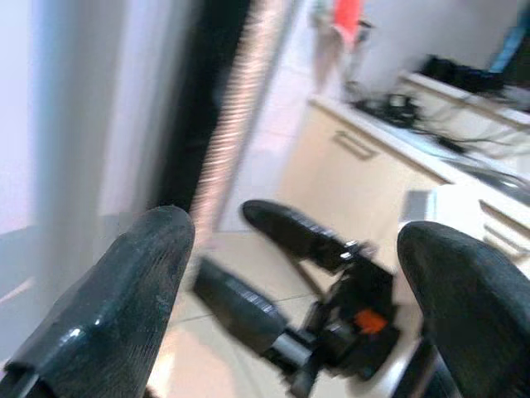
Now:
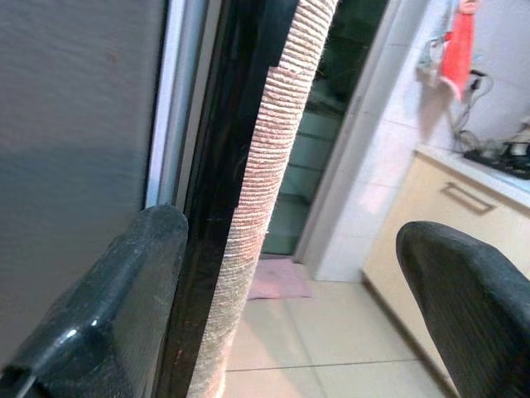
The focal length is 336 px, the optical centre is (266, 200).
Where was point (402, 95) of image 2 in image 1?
[297, 42]
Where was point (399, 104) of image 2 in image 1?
[294, 51]
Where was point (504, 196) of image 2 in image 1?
[384, 142]
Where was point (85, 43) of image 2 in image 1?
out of view
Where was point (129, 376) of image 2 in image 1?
on the gripper
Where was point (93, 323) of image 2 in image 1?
on the gripper
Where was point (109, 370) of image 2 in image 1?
on the gripper
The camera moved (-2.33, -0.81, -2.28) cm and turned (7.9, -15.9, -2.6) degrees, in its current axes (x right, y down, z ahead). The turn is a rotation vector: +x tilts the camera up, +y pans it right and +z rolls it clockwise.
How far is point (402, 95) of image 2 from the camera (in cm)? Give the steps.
Match in image 1: (297, 42)
Lens distortion: small
With the camera's turn undone = (297, 42) rotated by (-7.9, 15.9, 2.6) degrees = (398, 91)
Parallax in x = 398 - 402 = -4 px, too small to triangulate
Depth: about 112.1 cm
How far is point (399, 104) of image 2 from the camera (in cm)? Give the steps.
Match in image 1: (294, 51)
Lens distortion: small
With the camera's turn undone = (294, 51) rotated by (-7.9, 15.9, 2.6) degrees = (395, 100)
Parallax in x = 395 - 399 = -4 px, too small to triangulate
Depth: about 113.4 cm
